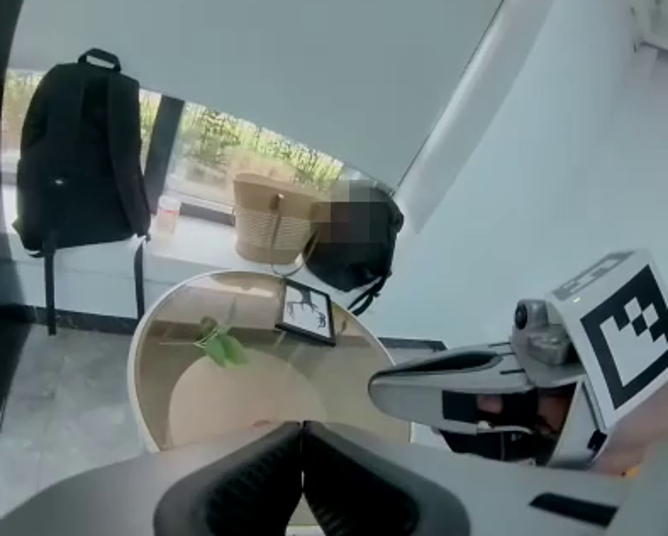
Operator: How far off is the spot at [375, 321] from whoever took this picture in inches?
Robot: 52.5
Operator: How far is the spot at [209, 331] from where the picture was taken in inches?
Robot: 17.9
Operator: The spot at [450, 165] from the spot at [373, 148], distance in inches?
Robot: 12.4
Operator: I want to know how far the spot at [236, 248] is from the camera. Use inches.
Robot: 35.6
Operator: The spot at [411, 438] is how far from the spot at [236, 248] in inches?
Robot: 31.9
